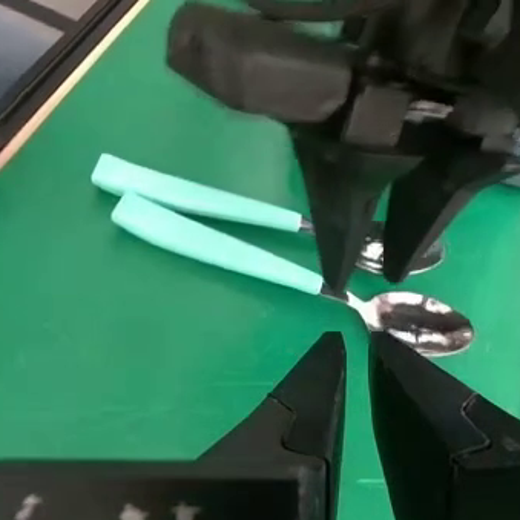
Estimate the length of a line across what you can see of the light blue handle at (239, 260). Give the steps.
Actual size ≈ 10.7 cm
Edge pixels: (116, 207), (316, 294)
Size in pixels = √((316 - 116)² + (294 - 207)²) = 218 px
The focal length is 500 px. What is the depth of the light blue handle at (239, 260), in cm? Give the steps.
Distance from the camera = focal length × actual size / size in pixels = 500 × 10.7 / 218 = 24.5 cm
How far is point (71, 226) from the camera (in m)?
0.242
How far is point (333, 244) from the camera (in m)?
0.198
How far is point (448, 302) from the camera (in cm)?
29.1
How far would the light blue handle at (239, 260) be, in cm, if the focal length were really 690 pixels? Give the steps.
Distance from the camera = focal length × actual size / size in pixels = 690 × 10.7 / 218 = 33.9 cm
